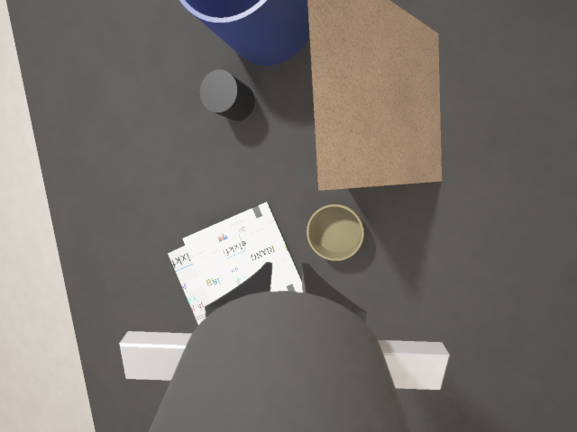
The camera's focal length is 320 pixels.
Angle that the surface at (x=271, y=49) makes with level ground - 89°
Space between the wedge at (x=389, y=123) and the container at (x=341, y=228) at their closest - 1.6 cm
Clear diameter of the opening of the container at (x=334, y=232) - 4.9 cm
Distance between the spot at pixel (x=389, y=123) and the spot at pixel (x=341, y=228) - 11.9 cm
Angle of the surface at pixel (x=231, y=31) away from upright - 1°
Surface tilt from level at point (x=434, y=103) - 59°
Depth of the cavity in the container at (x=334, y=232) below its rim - 2.1 cm
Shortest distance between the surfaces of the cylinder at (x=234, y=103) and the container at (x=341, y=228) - 12.3 cm
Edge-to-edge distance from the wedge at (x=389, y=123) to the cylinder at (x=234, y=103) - 8.9 cm
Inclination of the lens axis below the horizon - 73°
